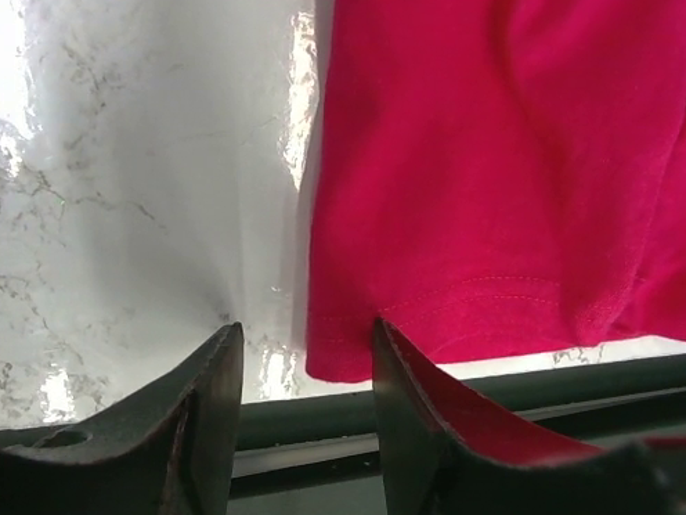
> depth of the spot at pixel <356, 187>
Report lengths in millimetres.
It's 139 millimetres away.
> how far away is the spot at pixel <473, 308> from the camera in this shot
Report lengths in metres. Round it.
The spot at pixel <473, 308> sits about 0.17 metres away.
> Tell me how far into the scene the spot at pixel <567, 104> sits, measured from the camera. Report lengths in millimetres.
138 millimetres, roughly.
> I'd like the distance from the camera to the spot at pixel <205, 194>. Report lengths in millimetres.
133 millimetres or so.
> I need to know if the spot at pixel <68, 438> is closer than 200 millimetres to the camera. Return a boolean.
true
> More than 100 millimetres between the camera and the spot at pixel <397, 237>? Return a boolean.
true
